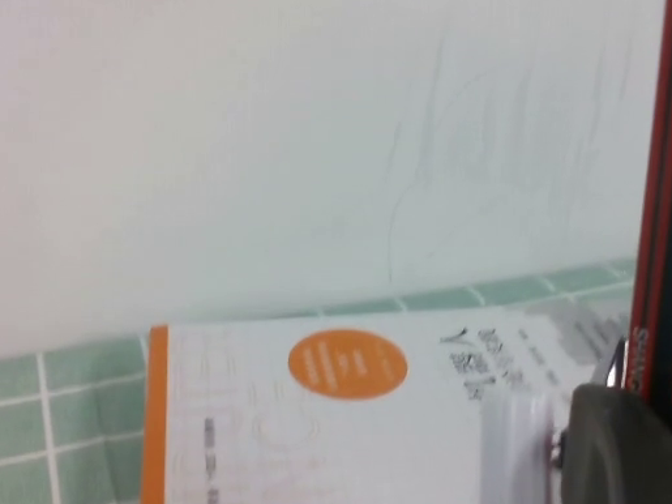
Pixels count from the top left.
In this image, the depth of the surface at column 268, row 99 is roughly 40.3 centimeters.
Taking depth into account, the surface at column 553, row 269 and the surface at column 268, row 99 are 23.7 centimeters apart.
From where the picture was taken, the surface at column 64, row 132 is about 37.8 centimeters away.
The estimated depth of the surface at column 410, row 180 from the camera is 46.0 centimeters.
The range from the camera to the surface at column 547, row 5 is 43.4 centimeters.
